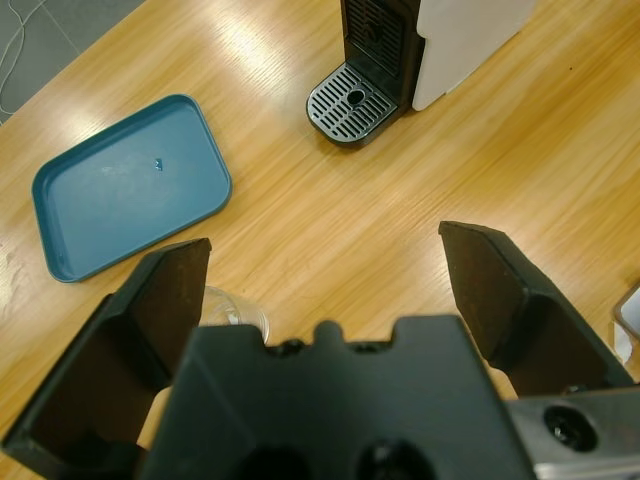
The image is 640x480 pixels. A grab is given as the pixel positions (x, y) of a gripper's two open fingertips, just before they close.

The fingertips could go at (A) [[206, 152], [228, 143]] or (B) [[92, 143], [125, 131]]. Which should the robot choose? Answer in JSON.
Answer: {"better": "A", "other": "too_narrow"}

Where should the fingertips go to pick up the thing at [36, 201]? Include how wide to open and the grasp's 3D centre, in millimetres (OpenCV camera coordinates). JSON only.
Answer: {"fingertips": [[102, 124], [115, 150]], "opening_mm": 48, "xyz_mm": [-278, -155, 375]}

